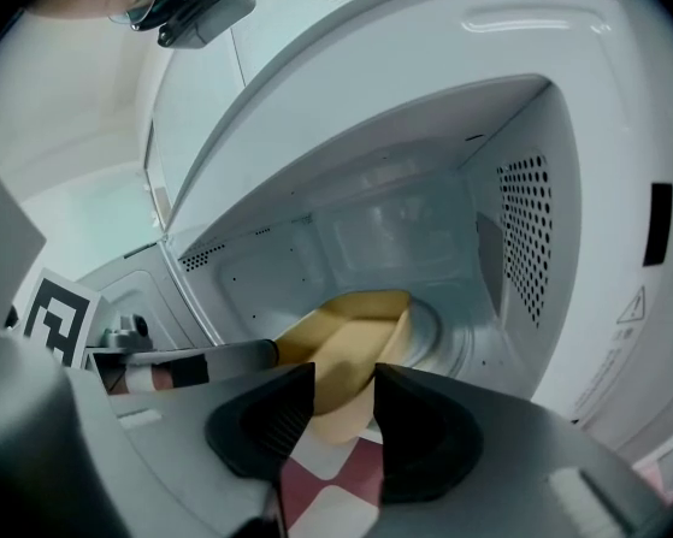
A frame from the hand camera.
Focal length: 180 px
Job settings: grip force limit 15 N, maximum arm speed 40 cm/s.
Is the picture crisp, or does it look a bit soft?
It looks a bit soft, with little fine detail.
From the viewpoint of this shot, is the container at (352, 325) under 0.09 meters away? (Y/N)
N
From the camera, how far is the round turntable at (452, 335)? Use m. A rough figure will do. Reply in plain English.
From where the picture was taken, the round turntable at (452, 335) is about 0.17 meters away.
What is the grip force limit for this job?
15 N
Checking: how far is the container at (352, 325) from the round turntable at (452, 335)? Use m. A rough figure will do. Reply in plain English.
The segment joining the container at (352, 325) and the round turntable at (452, 335) has a length of 0.11 meters.
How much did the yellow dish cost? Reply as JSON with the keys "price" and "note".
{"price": null, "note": "The price can't be told from the photo."}
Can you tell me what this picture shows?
A gripper with black fingertips is at an open white microwave, with a yellow dish between its fingers and the microwave's interior.
